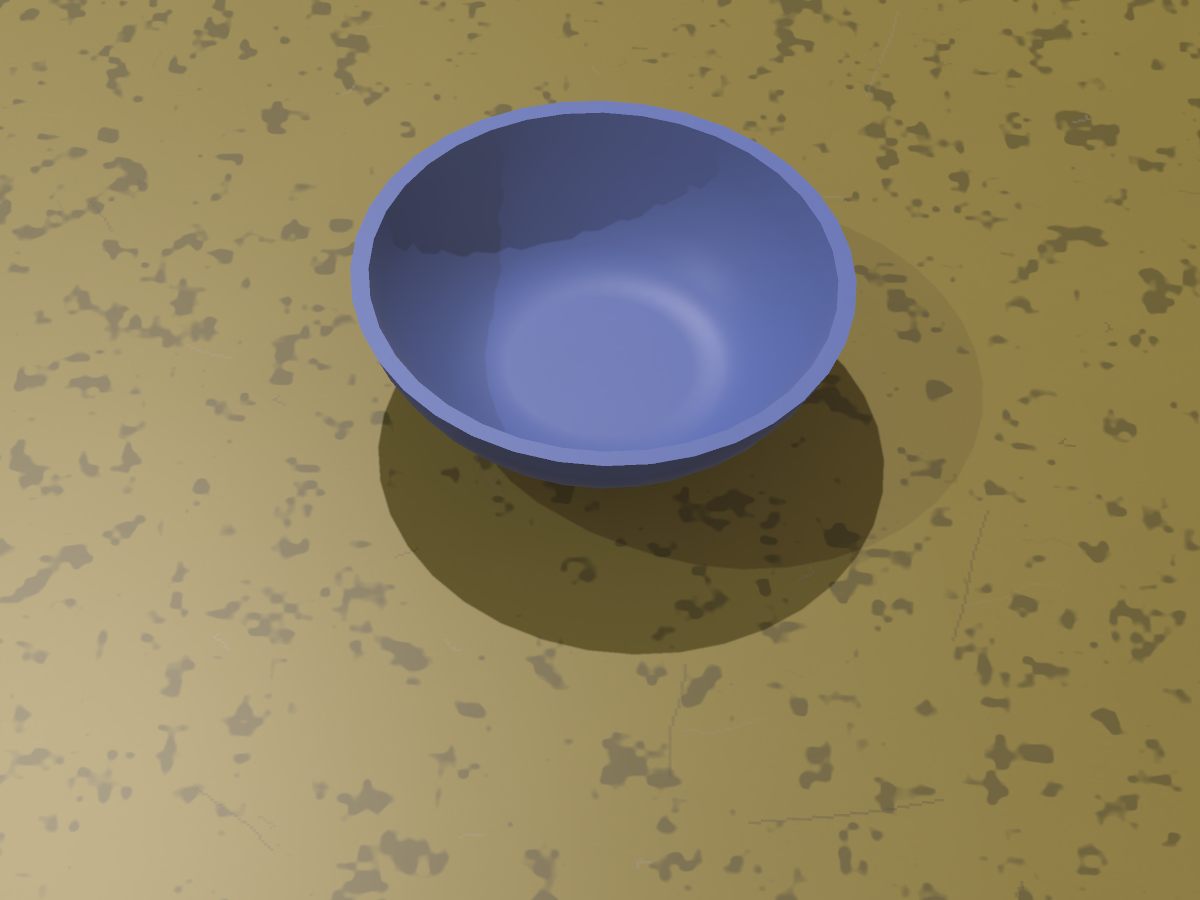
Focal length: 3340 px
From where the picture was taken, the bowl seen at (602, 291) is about 577 mm away.
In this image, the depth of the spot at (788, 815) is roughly 511 mm.
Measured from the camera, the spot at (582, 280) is 579 mm away.
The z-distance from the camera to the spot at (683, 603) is 538 mm.
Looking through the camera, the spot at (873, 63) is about 624 mm away.
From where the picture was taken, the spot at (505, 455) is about 526 mm away.
